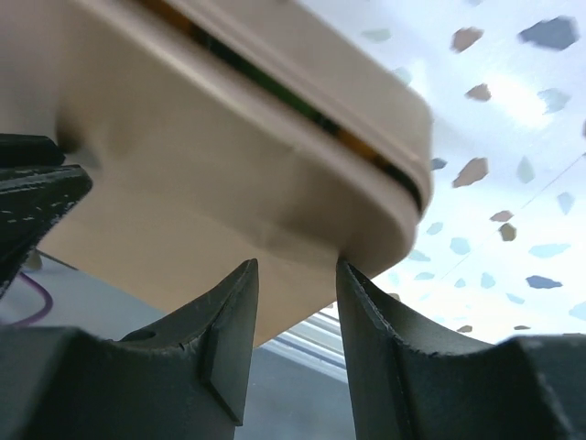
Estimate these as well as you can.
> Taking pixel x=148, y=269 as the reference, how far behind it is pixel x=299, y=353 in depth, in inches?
5.7
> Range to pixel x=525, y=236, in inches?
7.8
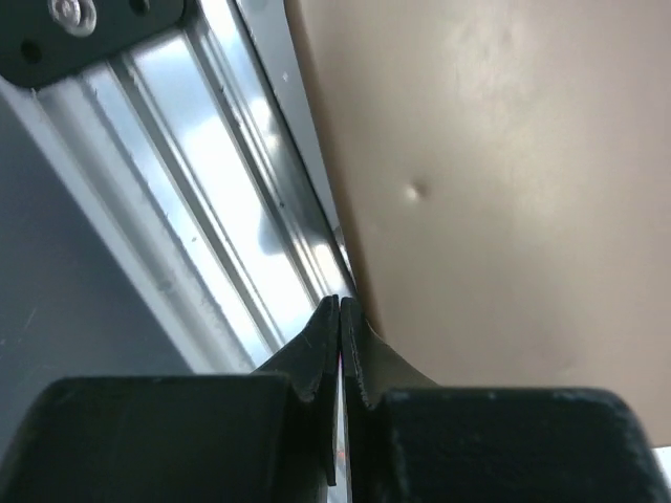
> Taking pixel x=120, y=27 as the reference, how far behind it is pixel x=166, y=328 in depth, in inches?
2.2
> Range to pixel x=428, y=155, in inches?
4.6
